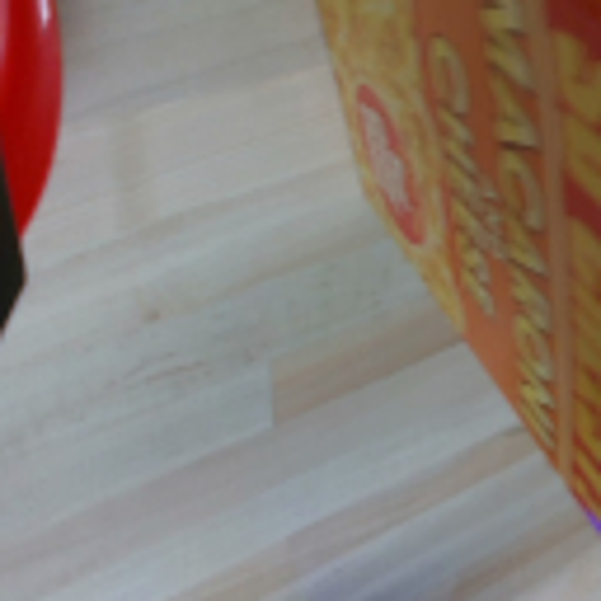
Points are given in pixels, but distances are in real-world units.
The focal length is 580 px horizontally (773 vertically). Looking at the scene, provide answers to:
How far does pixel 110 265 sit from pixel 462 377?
232 mm

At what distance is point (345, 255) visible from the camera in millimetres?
301

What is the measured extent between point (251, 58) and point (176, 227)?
6.4 centimetres

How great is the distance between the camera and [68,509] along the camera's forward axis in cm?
29.7

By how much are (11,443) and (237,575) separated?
16.0cm

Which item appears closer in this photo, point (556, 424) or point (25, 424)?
point (556, 424)

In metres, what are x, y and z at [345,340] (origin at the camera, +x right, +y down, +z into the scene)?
(0.025, 0.017, 0.325)

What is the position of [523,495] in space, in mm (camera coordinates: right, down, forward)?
(180, 119, 473)

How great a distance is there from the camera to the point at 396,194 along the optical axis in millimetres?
242

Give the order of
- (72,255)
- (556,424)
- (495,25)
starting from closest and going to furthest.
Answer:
(495,25) < (556,424) < (72,255)

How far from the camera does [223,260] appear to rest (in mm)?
273

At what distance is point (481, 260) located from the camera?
188 millimetres

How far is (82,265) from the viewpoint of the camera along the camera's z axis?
0.812 feet

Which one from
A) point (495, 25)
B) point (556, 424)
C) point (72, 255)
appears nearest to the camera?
point (495, 25)

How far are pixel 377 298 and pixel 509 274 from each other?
5.89 inches

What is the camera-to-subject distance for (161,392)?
11.42 inches

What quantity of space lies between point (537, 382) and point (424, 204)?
0.207ft

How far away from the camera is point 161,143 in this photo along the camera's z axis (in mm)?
239

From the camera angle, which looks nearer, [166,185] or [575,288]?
[575,288]

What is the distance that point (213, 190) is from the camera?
0.257 metres

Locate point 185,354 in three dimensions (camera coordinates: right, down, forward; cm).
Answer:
(-5.7, 2.1, 28.7)

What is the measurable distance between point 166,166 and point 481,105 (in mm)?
138
